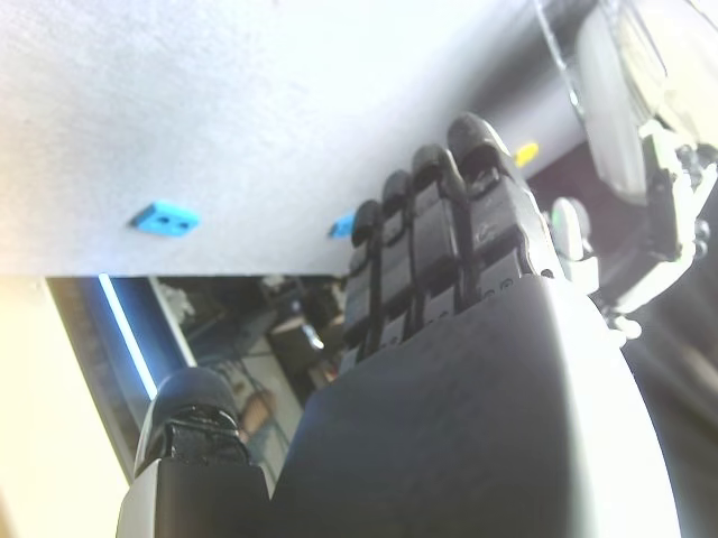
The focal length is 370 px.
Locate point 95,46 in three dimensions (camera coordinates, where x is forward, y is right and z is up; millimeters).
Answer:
(161, -129, 108)

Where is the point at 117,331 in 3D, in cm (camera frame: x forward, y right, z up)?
(51.6, -37.5, -6.3)

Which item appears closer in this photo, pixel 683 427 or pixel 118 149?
pixel 118 149

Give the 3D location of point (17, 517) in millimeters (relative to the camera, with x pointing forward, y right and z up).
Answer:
(371, -385, -243)

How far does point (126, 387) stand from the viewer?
487mm

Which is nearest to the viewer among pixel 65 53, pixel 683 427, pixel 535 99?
pixel 65 53

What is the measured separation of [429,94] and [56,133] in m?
0.28

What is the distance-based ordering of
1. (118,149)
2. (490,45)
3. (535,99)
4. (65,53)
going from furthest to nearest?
(535,99) → (490,45) → (118,149) → (65,53)

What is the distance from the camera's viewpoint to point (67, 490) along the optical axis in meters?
0.40

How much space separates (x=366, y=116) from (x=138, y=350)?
1.527 ft

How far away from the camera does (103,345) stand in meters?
0.49

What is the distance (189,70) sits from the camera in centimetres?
19.6

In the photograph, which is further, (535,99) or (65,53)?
(535,99)

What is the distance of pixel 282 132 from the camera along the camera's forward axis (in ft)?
0.92

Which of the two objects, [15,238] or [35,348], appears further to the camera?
[35,348]

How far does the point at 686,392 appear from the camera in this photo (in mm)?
798

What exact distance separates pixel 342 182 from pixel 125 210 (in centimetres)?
20.5

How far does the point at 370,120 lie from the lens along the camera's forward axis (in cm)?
32.9

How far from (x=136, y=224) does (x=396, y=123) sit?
9.46 inches

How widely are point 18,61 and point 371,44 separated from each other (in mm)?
191

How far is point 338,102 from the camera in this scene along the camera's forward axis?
11.22 inches

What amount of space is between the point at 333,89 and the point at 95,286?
0.47 m

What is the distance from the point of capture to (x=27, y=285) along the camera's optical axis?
0.47 meters
